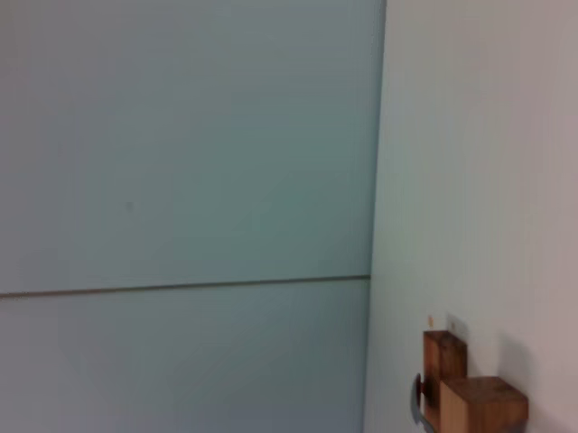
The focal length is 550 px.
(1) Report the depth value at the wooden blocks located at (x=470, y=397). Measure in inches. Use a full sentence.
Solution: The wooden blocks located at (x=470, y=397) appears at a camera distance of 10.0 in.
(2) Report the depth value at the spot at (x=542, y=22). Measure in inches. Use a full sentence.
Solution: The spot at (x=542, y=22) appears at a camera distance of 9.4 in.
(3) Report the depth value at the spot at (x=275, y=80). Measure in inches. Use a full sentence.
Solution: The spot at (x=275, y=80) appears at a camera distance of 19.2 in.
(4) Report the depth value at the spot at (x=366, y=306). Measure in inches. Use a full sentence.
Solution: The spot at (x=366, y=306) appears at a camera distance of 21.2 in.
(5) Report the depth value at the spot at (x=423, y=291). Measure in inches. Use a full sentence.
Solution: The spot at (x=423, y=291) appears at a camera distance of 15.2 in.
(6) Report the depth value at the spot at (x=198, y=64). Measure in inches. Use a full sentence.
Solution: The spot at (x=198, y=64) appears at a camera distance of 18.8 in.
